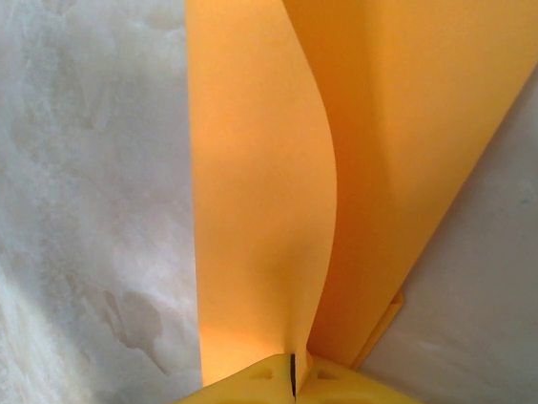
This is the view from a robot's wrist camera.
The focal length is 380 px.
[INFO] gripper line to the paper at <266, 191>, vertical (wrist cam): up by 42 millimetres
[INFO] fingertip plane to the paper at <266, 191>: 17 millimetres
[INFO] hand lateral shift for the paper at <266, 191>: left by 7 millimetres
